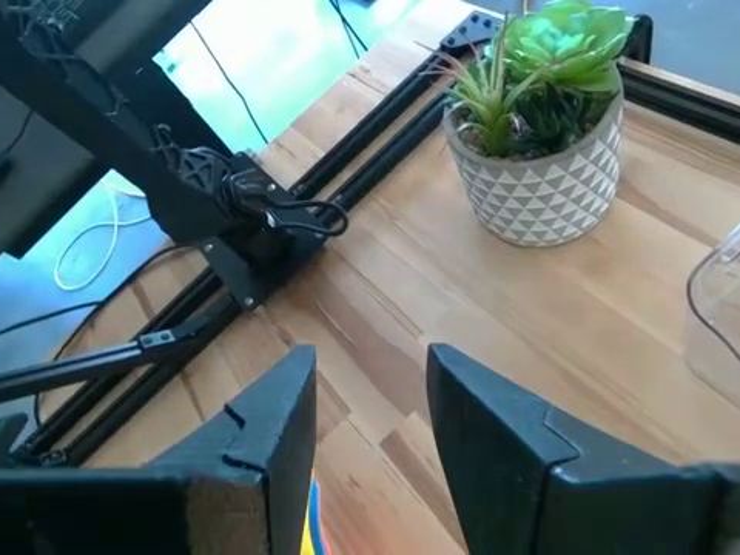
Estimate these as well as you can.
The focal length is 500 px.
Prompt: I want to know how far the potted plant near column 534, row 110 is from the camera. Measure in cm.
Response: Looks like 35.0 centimeters.

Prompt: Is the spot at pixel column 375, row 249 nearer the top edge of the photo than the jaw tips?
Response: Yes.

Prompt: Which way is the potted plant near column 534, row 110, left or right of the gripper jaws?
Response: right

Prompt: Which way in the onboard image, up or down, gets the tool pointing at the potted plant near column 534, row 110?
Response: Up, in the camera frame.

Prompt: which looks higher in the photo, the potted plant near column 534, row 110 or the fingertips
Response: The potted plant near column 534, row 110 is higher in the photo.

